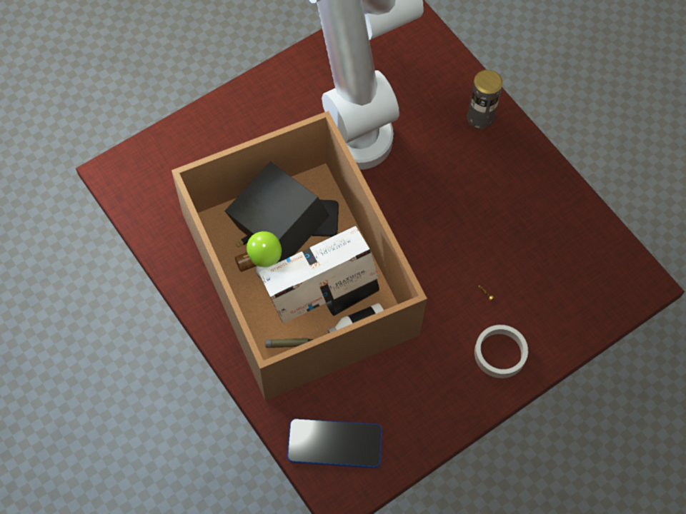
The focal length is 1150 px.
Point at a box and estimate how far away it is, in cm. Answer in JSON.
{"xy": [319, 274], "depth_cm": 193.9}
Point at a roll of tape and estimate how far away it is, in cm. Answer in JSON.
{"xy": [508, 333], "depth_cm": 205.3}
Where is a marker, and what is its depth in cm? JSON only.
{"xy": [286, 343], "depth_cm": 203.5}
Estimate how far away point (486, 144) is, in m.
2.23
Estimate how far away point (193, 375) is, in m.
2.79
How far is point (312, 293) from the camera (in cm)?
196.5
